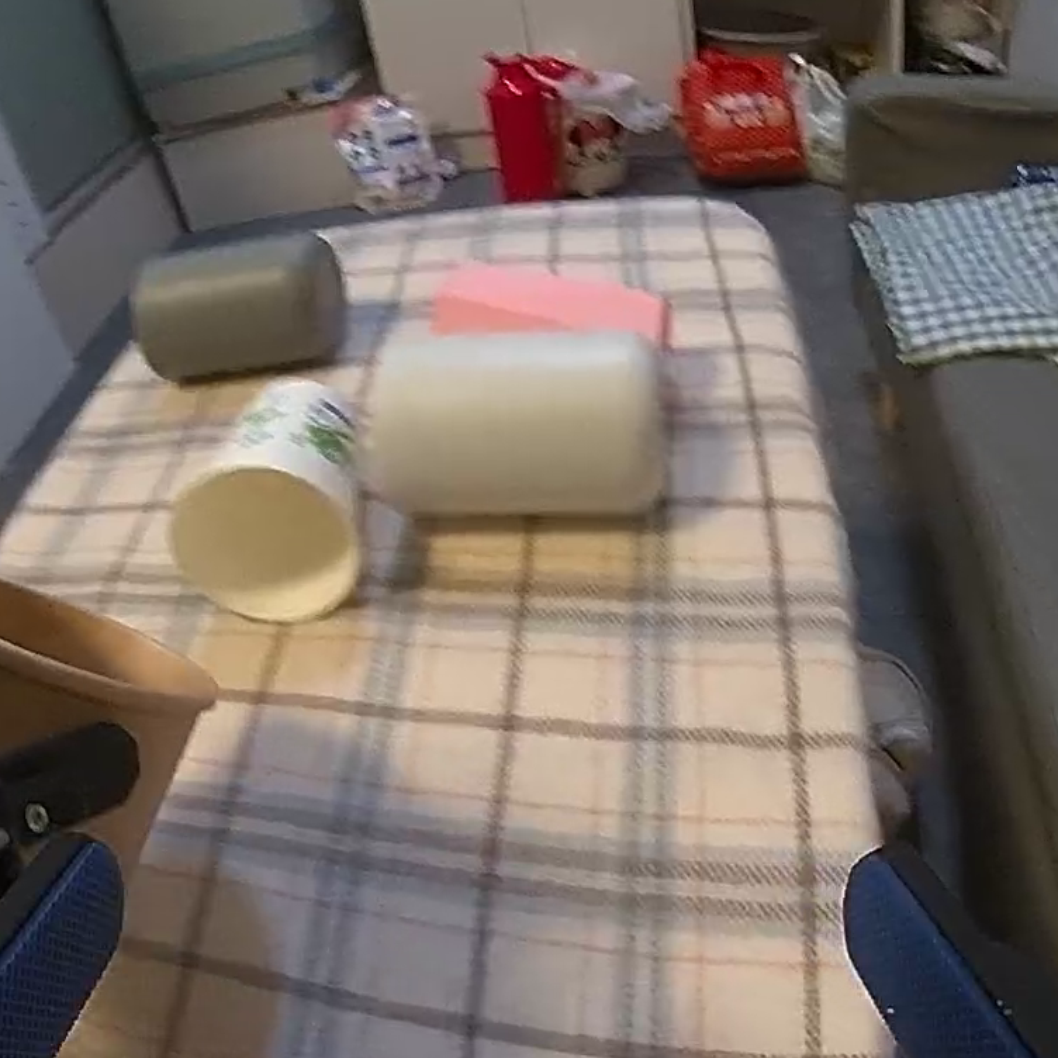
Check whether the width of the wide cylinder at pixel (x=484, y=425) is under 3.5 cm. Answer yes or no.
no
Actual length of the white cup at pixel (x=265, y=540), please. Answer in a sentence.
A ruler laid along the white cup at pixel (x=265, y=540) would read about 9.3 cm.
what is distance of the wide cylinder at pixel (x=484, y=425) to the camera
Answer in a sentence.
The estimated depth of the wide cylinder at pixel (x=484, y=425) from the camera is 30.1 cm.
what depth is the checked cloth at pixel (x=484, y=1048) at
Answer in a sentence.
The checked cloth at pixel (x=484, y=1048) lies at roughly 21.4 cm from the camera.
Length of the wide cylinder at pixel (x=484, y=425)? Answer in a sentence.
Taking its longest dimension, the wide cylinder at pixel (x=484, y=425) measures about 10.4 cm.
